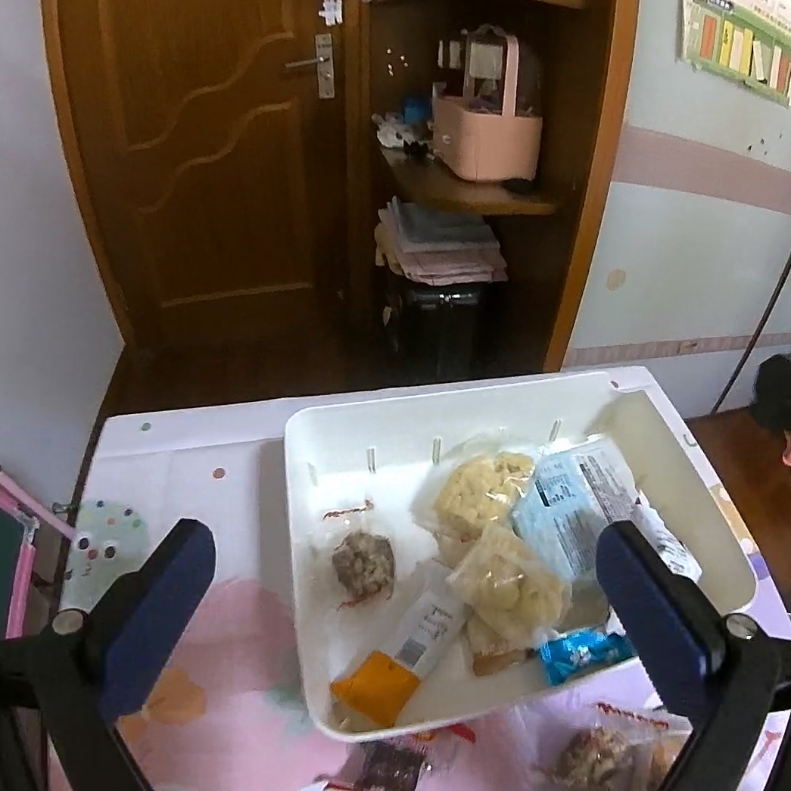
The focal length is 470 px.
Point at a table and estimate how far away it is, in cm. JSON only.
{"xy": [222, 646], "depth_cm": 30.2}
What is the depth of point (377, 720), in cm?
25.5
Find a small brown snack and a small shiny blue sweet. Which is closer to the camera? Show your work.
Small brown snack: pixel (363, 563), depth ≈ 32.9 cm
Small shiny blue sweet: pixel (585, 650), depth ≈ 27.3 cm
Depths: 27.3 < 32.9
Answer: small shiny blue sweet
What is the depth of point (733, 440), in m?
1.331
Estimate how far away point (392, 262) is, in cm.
112.6
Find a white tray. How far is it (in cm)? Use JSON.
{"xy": [297, 563], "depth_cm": 27.3}
